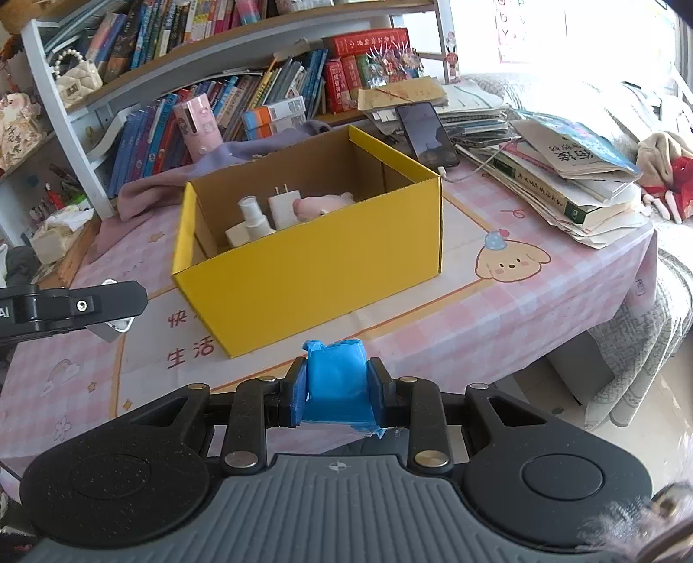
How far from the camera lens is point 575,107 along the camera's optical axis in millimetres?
837

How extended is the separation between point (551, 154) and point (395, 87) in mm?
394

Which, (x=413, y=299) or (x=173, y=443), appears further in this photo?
(x=413, y=299)

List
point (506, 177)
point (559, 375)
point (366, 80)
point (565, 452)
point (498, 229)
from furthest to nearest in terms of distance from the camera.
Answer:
1. point (559, 375)
2. point (366, 80)
3. point (506, 177)
4. point (498, 229)
5. point (565, 452)

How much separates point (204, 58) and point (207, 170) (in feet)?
1.354

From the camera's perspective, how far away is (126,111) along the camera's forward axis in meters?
0.607

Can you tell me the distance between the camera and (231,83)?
24.93 inches

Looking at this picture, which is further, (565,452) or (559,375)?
(559,375)

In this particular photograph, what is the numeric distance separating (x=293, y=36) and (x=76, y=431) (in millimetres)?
991

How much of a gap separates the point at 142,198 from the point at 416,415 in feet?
2.331

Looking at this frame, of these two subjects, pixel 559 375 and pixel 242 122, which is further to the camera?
pixel 559 375

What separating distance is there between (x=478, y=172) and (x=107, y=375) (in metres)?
0.637

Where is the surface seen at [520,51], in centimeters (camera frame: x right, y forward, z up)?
(76.6, 90.0, 97.6)

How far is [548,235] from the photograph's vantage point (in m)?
0.355

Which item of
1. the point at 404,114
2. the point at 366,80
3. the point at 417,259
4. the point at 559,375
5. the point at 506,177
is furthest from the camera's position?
the point at 559,375

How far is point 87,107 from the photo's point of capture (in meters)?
0.555

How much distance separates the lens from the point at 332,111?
75.6cm

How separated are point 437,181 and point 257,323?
20.8 centimetres

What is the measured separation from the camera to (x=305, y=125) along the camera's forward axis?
0.672 metres

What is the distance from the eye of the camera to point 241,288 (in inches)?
10.33

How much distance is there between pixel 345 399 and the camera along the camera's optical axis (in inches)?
4.64

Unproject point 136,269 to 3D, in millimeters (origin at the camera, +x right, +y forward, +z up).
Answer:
(-345, 487, 32)

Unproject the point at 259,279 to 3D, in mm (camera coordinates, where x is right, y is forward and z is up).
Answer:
(-62, 263, 8)
